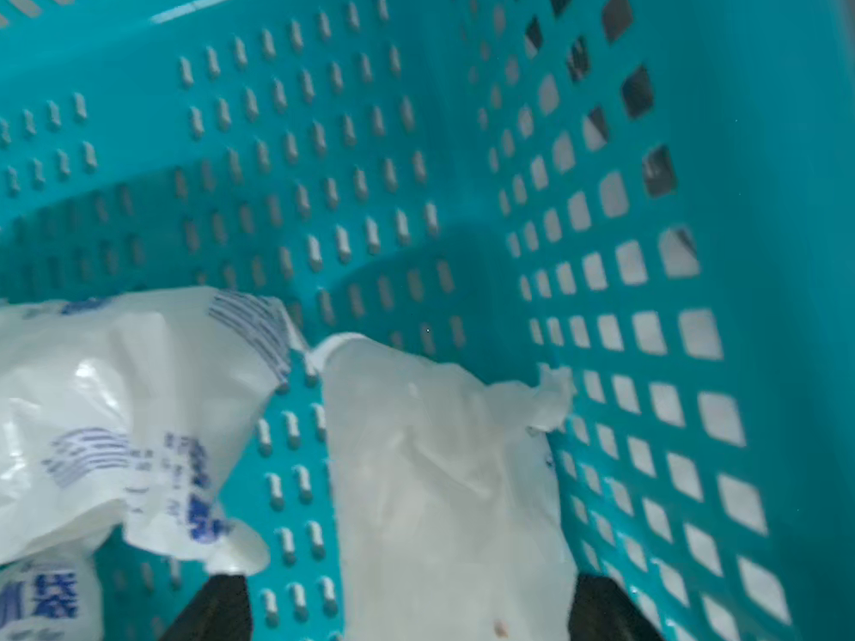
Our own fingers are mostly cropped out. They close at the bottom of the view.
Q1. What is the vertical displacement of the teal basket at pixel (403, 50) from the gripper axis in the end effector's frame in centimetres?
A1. A correction of 6.8 cm up.

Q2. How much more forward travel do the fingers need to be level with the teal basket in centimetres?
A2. Looks like 11.0 cm.

